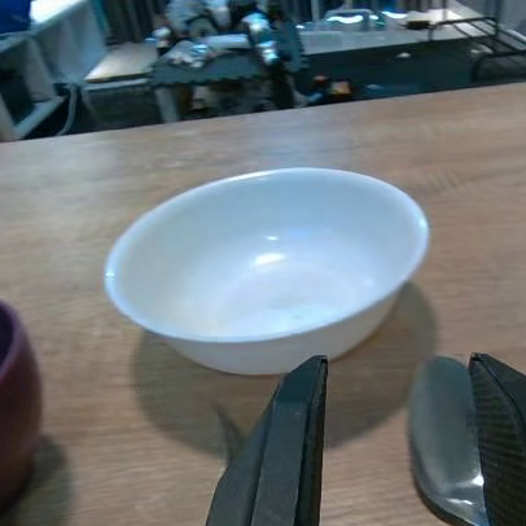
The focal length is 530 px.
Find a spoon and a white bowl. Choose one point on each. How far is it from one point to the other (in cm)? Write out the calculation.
Spoon: pixel (441, 413), depth ≈ 19.7 cm
White bowl: pixel (259, 271), depth ≈ 30.8 cm
Difference across the image ≈ 10.4 cm
Depth difference = 30.8 - 19.7 = 11.1 cm
Straight-line distance = √(difference across the image² + depth difference²) = √(10.4² + 11.1²) = 15.2 cm
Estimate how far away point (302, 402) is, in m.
0.086
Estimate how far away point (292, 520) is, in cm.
6.6
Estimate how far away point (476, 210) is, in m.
0.363
